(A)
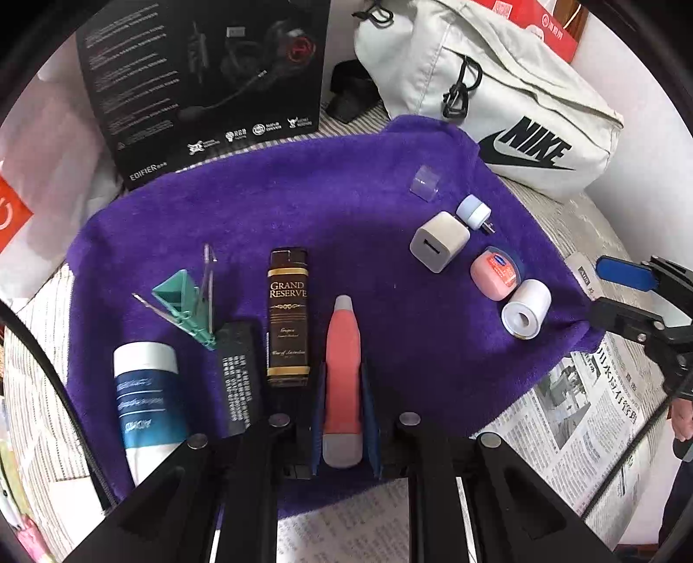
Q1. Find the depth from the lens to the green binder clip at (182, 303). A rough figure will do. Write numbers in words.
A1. Ten centimetres.

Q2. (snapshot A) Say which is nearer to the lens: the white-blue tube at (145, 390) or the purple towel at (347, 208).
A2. The white-blue tube.

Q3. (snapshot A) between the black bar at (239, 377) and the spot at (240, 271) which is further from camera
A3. The spot at (240, 271).

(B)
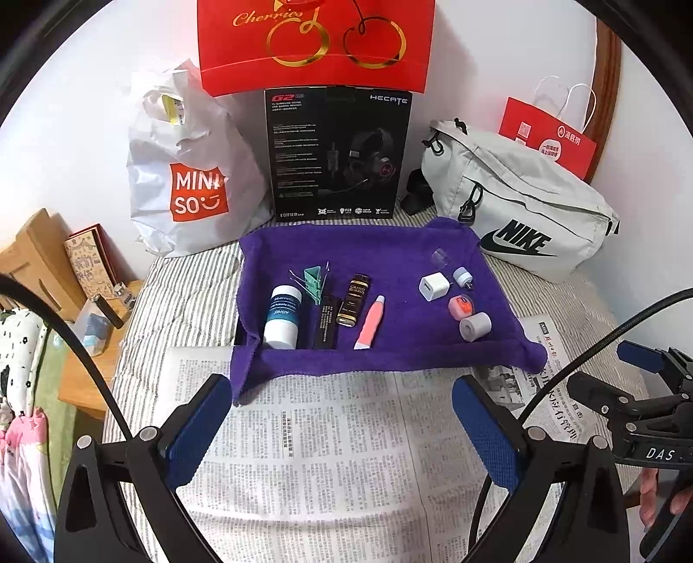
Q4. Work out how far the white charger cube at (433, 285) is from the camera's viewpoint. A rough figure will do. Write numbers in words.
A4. Thirty-three centimetres.

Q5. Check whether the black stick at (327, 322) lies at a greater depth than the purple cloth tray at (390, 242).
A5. No.

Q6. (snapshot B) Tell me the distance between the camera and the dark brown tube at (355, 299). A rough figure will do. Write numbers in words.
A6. Thirty-three centimetres.

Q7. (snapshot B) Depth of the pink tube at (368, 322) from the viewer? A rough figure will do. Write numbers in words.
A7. Thirty centimetres.

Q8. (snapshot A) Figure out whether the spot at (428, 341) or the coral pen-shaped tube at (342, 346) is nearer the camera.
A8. The coral pen-shaped tube at (342, 346).

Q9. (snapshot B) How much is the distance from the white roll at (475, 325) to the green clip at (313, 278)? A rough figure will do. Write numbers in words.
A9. Twenty centimetres.

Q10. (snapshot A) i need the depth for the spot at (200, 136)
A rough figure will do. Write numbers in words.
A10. Eighteen centimetres.

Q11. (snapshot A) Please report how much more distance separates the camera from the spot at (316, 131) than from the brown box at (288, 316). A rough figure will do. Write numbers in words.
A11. Eleven centimetres.

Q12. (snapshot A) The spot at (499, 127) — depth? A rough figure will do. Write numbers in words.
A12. Eighteen centimetres.

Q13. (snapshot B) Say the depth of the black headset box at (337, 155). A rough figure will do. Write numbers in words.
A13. Thirty-six centimetres.

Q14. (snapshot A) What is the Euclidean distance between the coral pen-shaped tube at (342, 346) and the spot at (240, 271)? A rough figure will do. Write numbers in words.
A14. Eight centimetres.

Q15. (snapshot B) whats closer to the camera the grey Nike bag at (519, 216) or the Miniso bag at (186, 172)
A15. The Miniso bag.

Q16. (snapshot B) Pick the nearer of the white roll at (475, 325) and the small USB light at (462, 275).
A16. The white roll.

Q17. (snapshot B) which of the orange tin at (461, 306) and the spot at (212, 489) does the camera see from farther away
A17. The orange tin at (461, 306).

